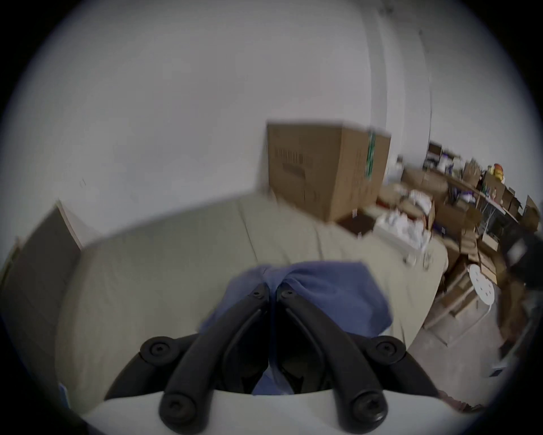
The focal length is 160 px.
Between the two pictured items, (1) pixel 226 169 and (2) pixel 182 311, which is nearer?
(2) pixel 182 311

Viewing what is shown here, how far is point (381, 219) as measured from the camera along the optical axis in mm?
696

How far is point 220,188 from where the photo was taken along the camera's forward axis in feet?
3.31

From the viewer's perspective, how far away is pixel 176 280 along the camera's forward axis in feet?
1.57

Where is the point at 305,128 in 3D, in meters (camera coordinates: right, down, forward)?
(0.163, -0.429, 0.687)

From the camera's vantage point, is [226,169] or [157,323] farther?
[226,169]

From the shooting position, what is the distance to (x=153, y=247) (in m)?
0.62

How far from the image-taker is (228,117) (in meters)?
0.82

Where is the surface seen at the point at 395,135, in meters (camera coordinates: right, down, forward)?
(1.676, -1.126, 1.568)

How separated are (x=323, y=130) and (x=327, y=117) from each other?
779 millimetres

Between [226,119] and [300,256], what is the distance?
2.812 ft

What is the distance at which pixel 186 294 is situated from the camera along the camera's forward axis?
0.43 metres

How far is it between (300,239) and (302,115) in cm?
94.5

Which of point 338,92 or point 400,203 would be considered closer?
point 400,203

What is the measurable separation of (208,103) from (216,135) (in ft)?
0.68

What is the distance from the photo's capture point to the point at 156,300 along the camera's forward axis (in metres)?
0.40

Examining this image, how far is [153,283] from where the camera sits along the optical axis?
1.492 feet
